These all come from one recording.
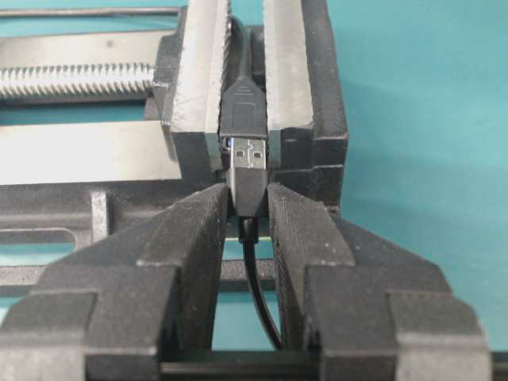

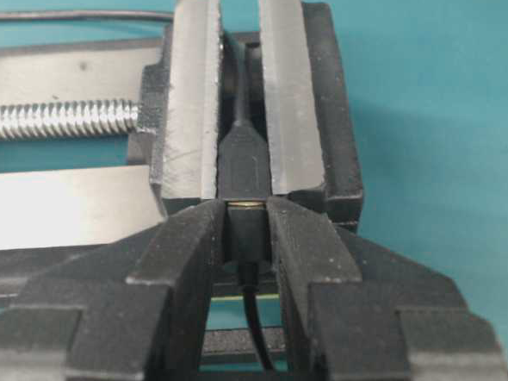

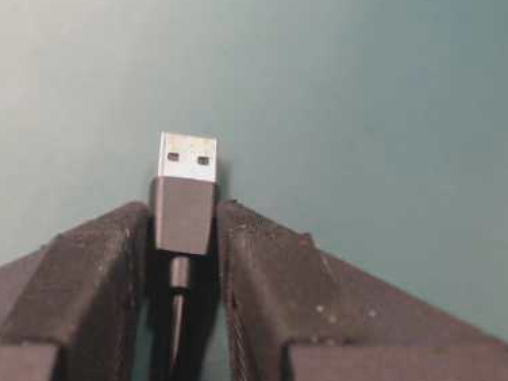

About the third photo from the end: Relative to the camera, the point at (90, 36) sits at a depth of 12.2 in.
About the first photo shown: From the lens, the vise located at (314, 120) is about 8.3 in away.
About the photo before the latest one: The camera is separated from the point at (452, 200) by 10.2 in.
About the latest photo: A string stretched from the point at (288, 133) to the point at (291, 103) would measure 0.3 in.
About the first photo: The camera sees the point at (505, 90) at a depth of 12.1 in.
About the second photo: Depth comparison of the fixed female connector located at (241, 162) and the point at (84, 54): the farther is the point at (84, 54).
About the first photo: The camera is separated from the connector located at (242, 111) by 8.2 in.
